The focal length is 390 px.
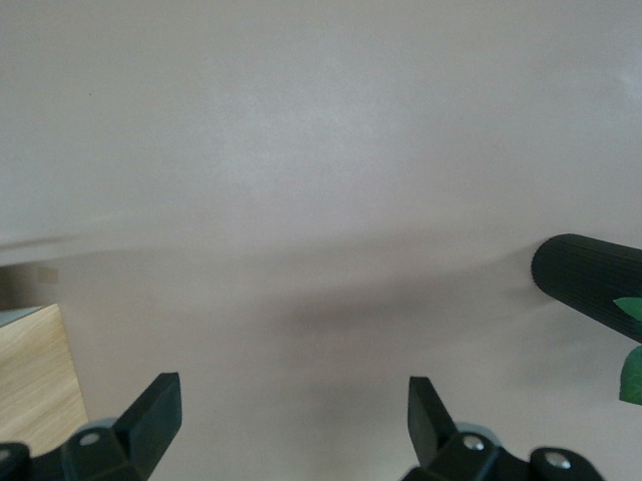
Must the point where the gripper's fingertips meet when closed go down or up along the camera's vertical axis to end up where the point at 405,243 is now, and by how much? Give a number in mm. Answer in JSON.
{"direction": "up", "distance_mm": 59}

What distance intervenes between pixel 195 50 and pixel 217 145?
12.5 cm

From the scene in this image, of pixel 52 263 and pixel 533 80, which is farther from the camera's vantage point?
pixel 52 263

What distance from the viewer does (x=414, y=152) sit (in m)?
0.53

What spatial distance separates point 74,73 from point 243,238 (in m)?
0.31

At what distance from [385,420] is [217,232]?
380 mm

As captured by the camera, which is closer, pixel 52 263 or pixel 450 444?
pixel 450 444

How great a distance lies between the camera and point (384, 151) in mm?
529

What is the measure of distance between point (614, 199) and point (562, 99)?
0.16 meters

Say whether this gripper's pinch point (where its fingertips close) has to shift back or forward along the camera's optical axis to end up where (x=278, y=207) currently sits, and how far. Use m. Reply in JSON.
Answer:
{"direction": "forward", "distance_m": 0.376}

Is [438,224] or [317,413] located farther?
[317,413]

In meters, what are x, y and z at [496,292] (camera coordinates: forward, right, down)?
(0.562, 0.251, 0.073)

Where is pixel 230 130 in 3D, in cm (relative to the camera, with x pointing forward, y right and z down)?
(52.3, -12.6, -15.1)

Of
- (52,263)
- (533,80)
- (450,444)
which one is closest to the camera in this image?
(450,444)

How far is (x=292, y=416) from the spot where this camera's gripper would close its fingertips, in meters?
0.48

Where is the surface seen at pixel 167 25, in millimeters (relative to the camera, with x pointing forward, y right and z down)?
(502, -204, -283)

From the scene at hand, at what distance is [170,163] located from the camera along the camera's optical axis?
530 millimetres

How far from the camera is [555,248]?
519 millimetres

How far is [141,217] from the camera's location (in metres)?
0.54

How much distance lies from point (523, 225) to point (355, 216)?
9.37 inches

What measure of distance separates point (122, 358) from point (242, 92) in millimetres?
423

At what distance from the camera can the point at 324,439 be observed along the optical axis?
0.60m

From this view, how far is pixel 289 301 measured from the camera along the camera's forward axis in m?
0.56

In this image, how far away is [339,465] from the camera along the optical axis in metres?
0.61

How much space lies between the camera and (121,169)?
0.53m

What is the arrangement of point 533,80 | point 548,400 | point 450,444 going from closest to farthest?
point 450,444 → point 533,80 → point 548,400

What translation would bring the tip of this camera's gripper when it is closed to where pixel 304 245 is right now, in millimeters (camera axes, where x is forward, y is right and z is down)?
(385, -16, -56)
